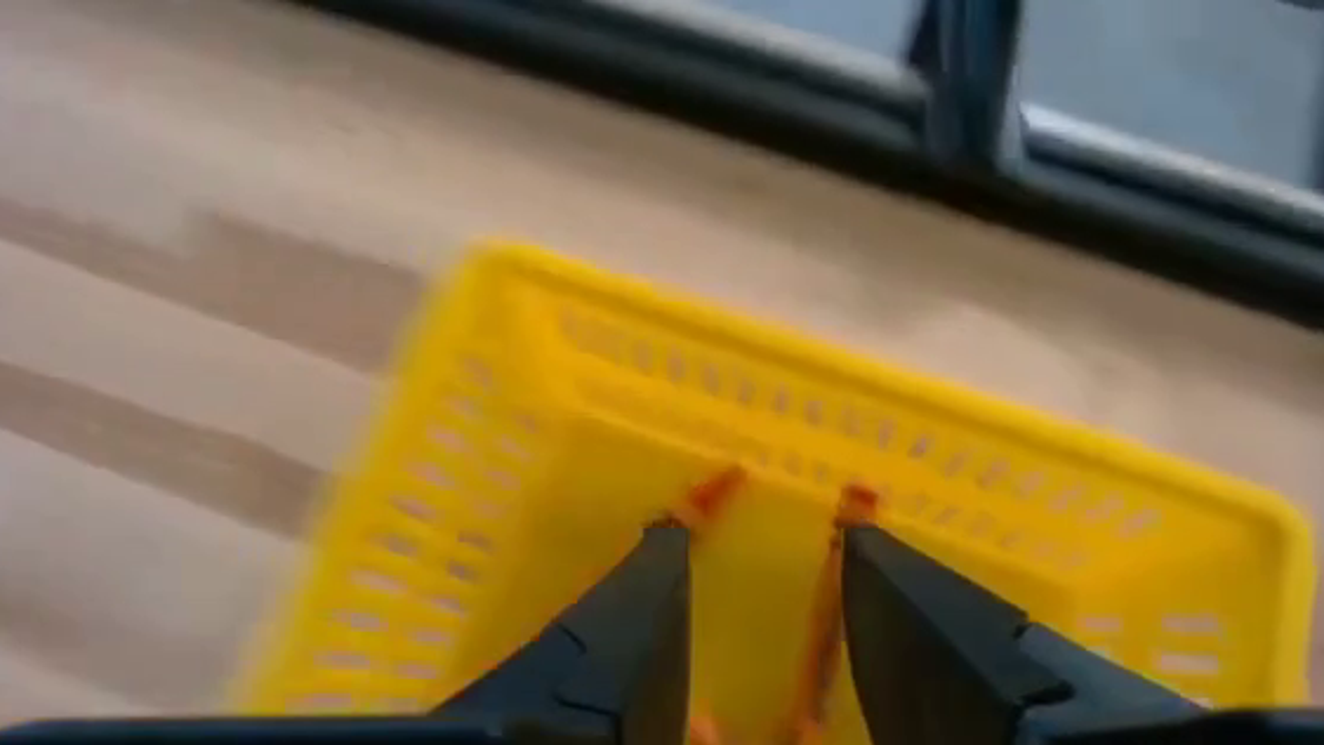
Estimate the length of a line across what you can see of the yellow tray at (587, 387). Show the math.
Physical size ~ 15.7 cm
Edge pixels: (348, 476), (1303, 522)
Size in the image = sqrt((1303 - 348)**2 + (522 - 476)**2) = 956 px
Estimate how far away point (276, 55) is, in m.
0.222
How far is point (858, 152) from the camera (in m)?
0.204
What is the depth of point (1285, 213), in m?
0.192
